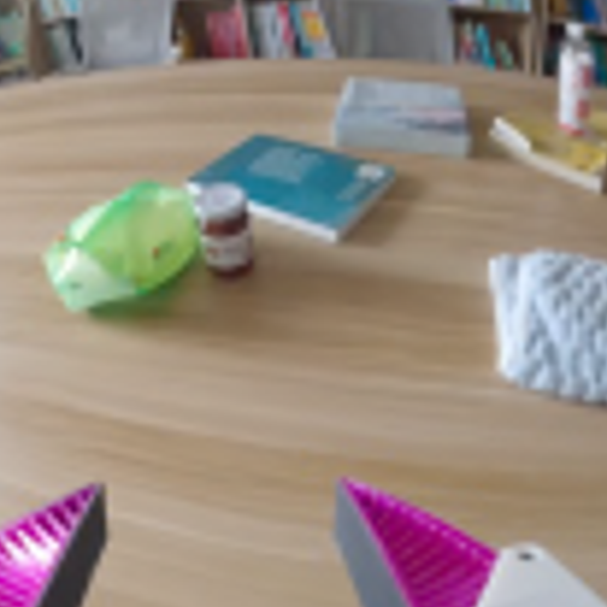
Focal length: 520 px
Camera distance of the spot at pixel <344, 209>?
A. 14.6 centimetres
B. 30.3 centimetres
C. 63.1 centimetres
D. 131.4 centimetres
C
Is the spot at pixel <232, 262> more in the foreground than the spot at pixel <179, 79>?
A. No
B. Yes
B
Along the viewing direction, how far away is the spot at pixel <332, 338>?
A. 217.3 centimetres
B. 104.5 centimetres
C. 50.2 centimetres
C
The spot at pixel <14, 138> is how far from the camera?
A. 210.0 centimetres
B. 455.8 centimetres
C. 96.7 centimetres
C
i need the depth for the spot at pixel <203, 497>
A. 38.2 centimetres
B. 62.3 centimetres
C. 101.6 centimetres
A
the depth at the spot at pixel <497, 132>?
A. 156.5 centimetres
B. 75.3 centimetres
C. 325.4 centimetres
D. 36.2 centimetres
B
